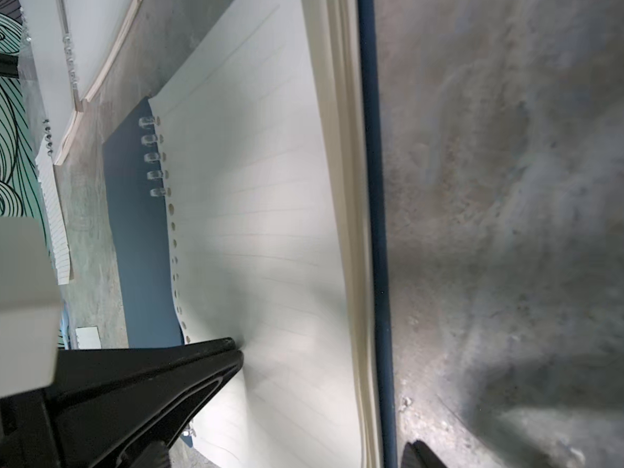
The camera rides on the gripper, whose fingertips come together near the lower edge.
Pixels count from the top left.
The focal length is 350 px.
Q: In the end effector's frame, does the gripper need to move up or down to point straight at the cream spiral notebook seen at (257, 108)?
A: Up.
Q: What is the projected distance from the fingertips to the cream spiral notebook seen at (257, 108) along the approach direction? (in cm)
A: 9.7 cm.
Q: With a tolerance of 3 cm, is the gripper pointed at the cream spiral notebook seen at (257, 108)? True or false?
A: False.
